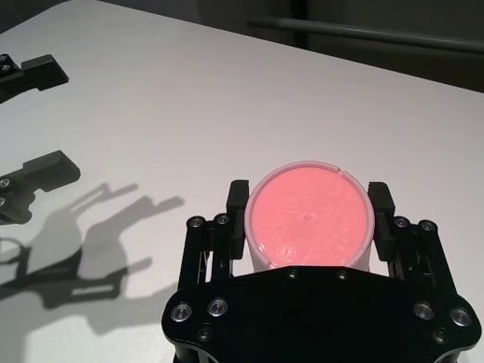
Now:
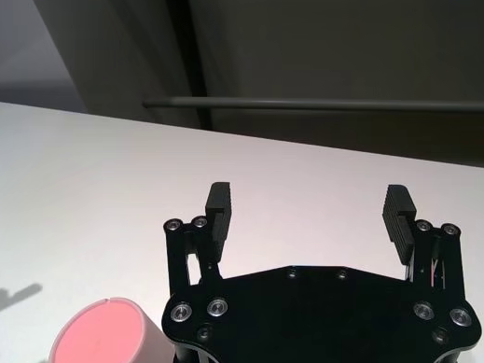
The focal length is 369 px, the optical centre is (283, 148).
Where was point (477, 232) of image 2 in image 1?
out of view
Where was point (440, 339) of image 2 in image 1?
on the gripper
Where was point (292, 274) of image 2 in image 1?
on the gripper
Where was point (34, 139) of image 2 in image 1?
[158, 46]
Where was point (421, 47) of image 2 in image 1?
out of view
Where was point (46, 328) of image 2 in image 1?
hidden
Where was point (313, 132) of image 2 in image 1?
[418, 73]
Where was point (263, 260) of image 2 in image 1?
[419, 210]
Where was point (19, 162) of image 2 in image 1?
[147, 69]
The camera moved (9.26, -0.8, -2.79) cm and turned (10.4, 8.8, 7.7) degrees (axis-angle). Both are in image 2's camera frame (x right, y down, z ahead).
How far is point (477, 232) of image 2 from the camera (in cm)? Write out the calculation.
Match in image 1: out of view, so can't triangulate
Estimated depth ≈ 33.2 cm
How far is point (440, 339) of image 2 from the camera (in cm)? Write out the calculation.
Match in image 1: it moves with the camera, so can't triangulate
Estimated depth ≈ 9.9 cm
